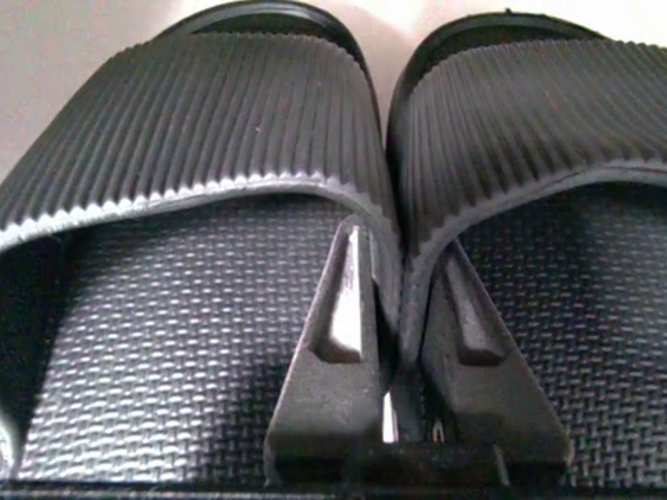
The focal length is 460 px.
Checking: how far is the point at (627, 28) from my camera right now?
The camera is 25.7 cm from the point at (627, 28).
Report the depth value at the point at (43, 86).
I'd say 24.4 cm.
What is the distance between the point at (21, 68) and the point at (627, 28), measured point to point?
About 33.9 cm, straight-line.
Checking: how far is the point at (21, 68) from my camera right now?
Roughly 24.5 cm.
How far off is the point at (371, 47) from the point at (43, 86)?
That's roughly 17.2 cm.
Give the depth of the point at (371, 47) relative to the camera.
I'd say 23.7 cm.
